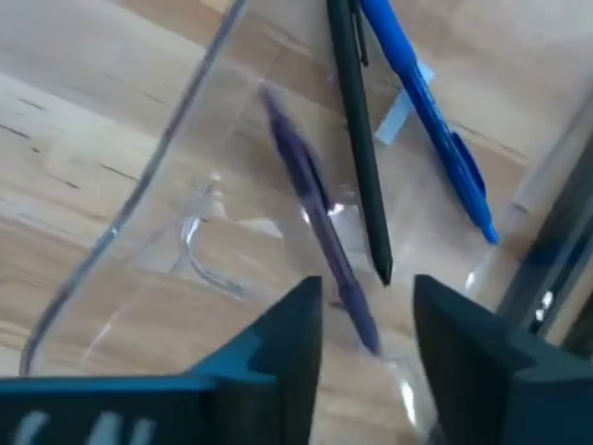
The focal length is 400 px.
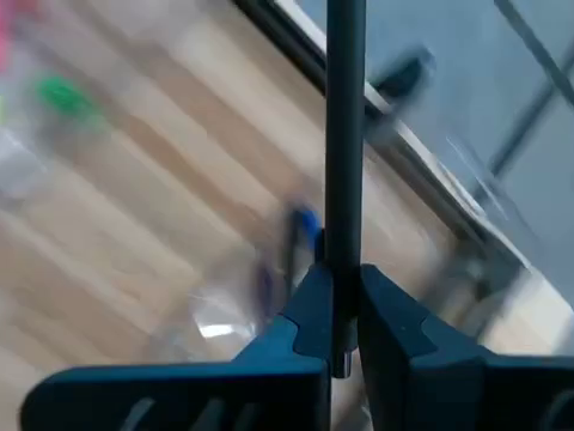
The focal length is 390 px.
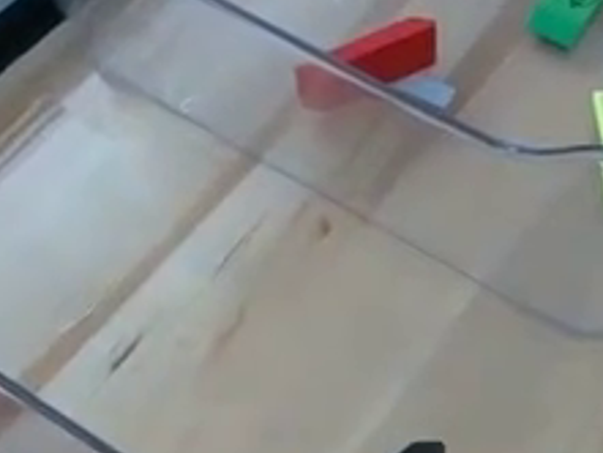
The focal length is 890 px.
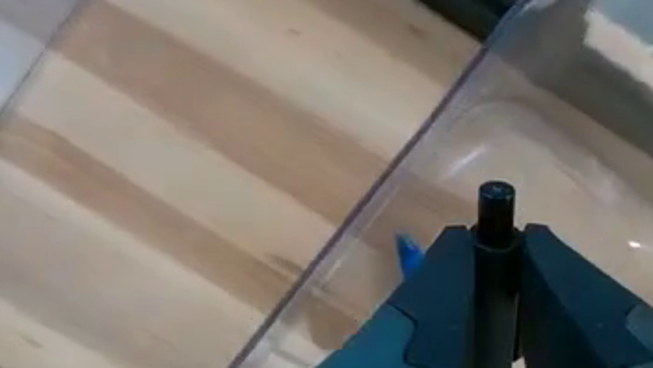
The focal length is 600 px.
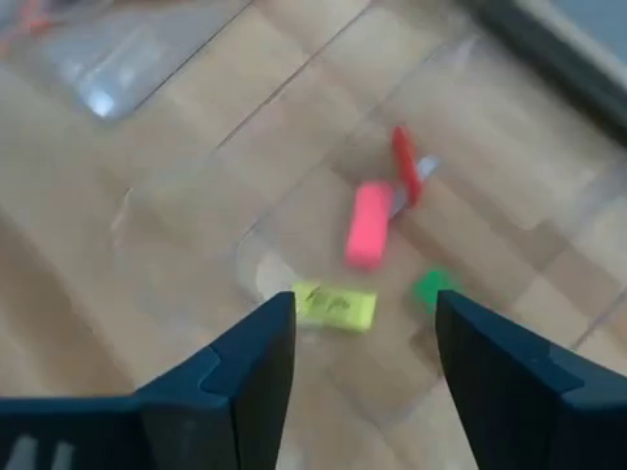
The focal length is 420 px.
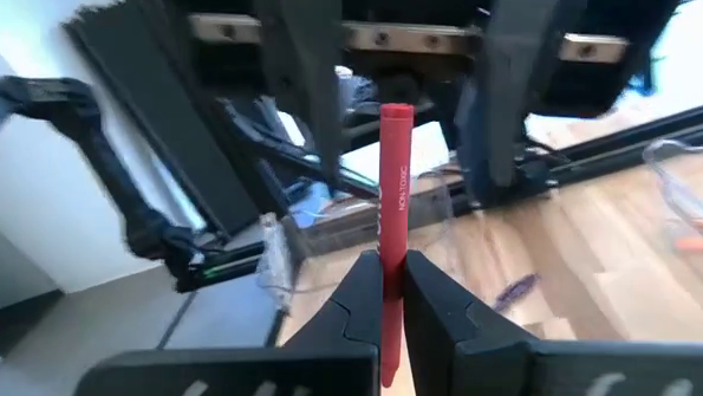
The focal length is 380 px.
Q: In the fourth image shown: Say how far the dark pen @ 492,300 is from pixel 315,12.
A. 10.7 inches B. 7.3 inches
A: B.
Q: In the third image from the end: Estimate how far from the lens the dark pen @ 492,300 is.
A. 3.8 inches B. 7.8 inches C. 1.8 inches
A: A.
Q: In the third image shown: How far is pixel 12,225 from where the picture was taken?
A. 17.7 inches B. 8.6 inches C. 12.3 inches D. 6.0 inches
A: C.
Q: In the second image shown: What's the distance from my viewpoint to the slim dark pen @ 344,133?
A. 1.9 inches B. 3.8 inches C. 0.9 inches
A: B.
